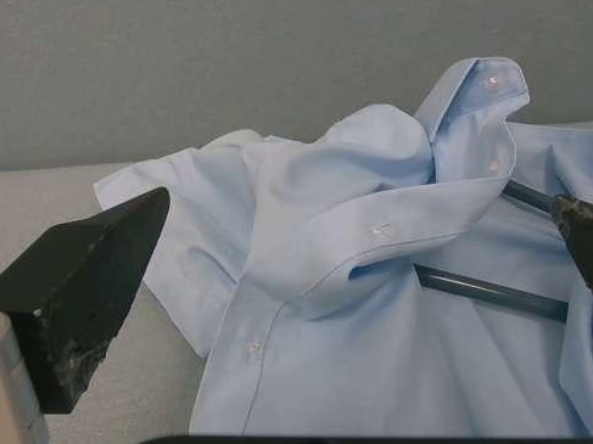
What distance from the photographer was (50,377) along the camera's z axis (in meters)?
0.08

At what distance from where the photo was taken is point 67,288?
0.08 m

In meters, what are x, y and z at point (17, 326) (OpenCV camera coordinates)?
(-0.042, 0.016, 0.076)

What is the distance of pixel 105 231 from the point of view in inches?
3.74

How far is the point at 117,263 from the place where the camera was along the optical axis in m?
0.10

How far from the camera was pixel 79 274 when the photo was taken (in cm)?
8.5

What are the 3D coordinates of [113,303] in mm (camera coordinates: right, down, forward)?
(-36, 16, 98)

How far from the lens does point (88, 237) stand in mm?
93

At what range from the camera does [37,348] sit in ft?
0.25

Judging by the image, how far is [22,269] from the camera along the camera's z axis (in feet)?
0.28
